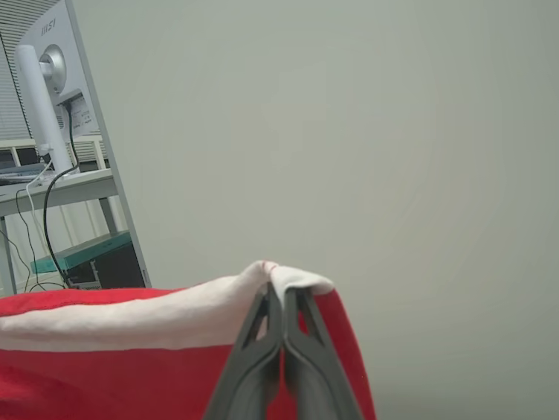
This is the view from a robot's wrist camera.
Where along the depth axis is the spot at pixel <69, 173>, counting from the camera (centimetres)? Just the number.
99.1
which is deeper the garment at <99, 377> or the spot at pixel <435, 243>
spot at pixel <435, 243>
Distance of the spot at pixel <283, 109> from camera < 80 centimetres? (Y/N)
Y.
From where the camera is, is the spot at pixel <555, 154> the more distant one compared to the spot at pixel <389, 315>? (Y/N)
N.
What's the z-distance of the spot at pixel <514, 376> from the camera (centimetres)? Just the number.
52.4
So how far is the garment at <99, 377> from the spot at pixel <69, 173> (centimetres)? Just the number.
94.3
